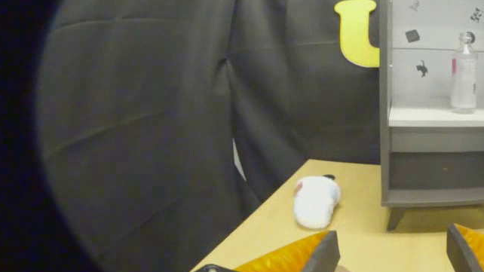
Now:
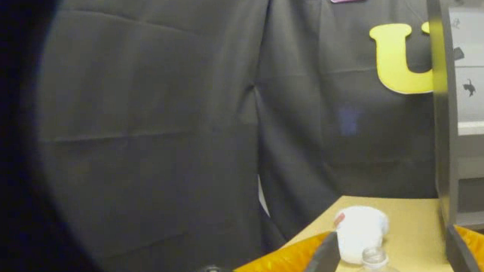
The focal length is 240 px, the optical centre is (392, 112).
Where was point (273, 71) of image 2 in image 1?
[244, 44]
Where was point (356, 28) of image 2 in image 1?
[323, 2]
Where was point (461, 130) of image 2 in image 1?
[392, 122]
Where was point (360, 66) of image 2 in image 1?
[325, 39]
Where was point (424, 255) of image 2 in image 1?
[368, 222]
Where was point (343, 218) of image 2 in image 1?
[301, 187]
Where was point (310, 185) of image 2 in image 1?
[279, 149]
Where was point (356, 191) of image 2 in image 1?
[322, 154]
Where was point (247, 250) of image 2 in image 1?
[228, 214]
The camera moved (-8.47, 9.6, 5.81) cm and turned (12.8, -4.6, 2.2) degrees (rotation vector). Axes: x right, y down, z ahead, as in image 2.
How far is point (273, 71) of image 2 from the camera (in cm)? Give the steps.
Same point in image 1: (244, 44)
Lens distortion: too large to triangulate
Estimated depth ≈ 95.2 cm
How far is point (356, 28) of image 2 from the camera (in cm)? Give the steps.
Same point in image 1: (323, 2)
Lens distortion: too large to triangulate
Estimated depth ≈ 94.0 cm
